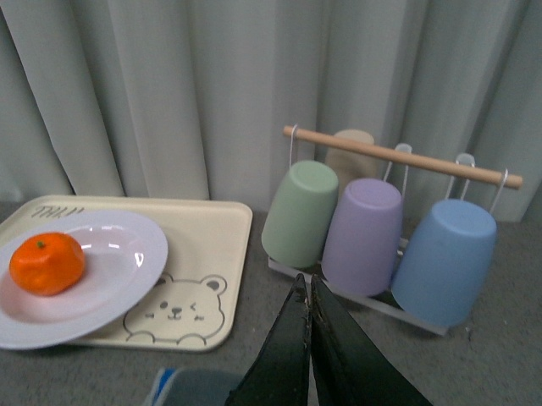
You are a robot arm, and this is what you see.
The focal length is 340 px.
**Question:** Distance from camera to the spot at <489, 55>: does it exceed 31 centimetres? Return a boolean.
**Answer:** True

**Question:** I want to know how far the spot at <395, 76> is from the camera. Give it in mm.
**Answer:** Approx. 444 millimetres.

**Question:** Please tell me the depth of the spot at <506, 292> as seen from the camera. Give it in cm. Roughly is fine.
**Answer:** Approx. 43 centimetres.

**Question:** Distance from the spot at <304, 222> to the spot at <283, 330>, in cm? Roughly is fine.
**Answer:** Approx. 28 centimetres.

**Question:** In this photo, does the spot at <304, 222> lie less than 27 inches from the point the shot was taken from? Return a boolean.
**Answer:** True

